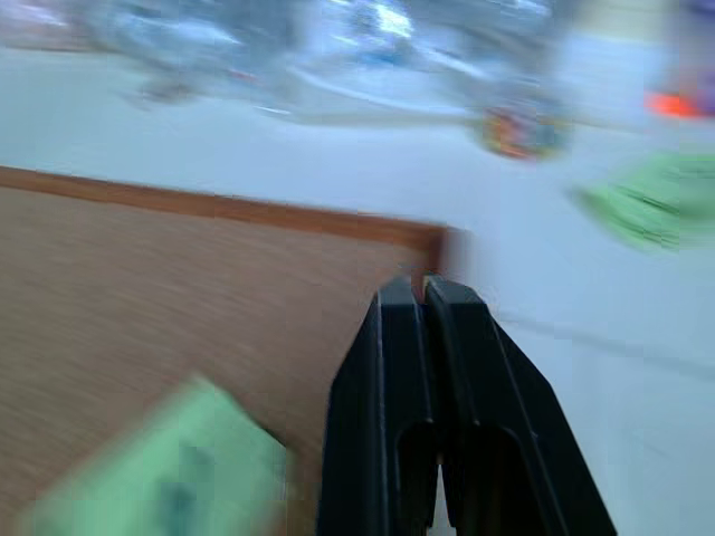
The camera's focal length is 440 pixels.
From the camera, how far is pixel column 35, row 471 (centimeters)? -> 13.8
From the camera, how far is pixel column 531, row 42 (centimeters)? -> 33.5
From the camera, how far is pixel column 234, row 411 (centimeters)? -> 15.4
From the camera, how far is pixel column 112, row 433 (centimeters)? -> 14.7
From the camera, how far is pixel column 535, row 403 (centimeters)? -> 6.3
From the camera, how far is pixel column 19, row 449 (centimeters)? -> 14.4
